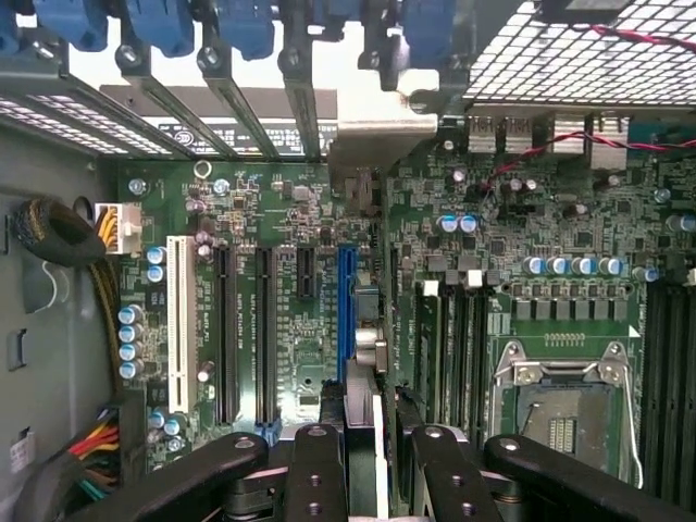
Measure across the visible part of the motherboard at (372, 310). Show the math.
Actual size: about 27.3 cm
Opposite edges: (123, 305), (644, 317)
Size in the image = sqrt((644 - 123)^2 + (317 - 305)^2) = 521 px
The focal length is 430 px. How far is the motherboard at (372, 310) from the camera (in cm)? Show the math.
Distance from the camera = focal length * actual size / size in the image = 430 * 27.3 / 521 = 22.5 cm
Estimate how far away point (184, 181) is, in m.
0.214
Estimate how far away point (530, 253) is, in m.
0.223
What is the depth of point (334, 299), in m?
0.220
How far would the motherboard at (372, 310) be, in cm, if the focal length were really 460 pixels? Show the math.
Distance from the camera = focal length * actual size / size in the image = 460 * 27.3 / 521 = 24.1 cm
